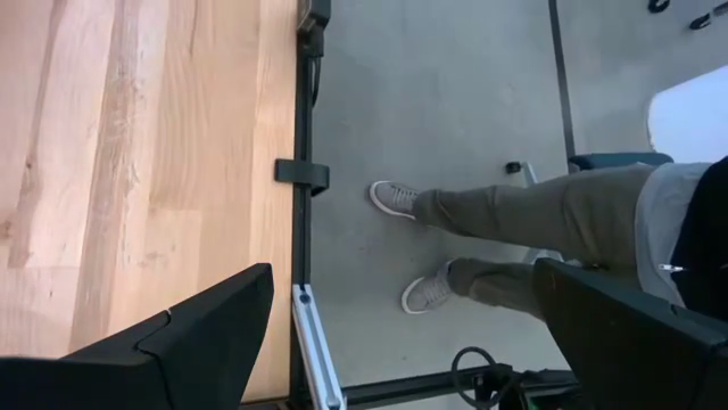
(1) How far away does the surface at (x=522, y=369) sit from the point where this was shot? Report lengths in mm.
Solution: 1556
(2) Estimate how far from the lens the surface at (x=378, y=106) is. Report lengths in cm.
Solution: 149.9
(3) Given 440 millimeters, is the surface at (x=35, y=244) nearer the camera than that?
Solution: Yes.
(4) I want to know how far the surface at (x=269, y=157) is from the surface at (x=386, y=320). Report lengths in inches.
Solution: 41.3
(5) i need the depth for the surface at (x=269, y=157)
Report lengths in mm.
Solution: 405
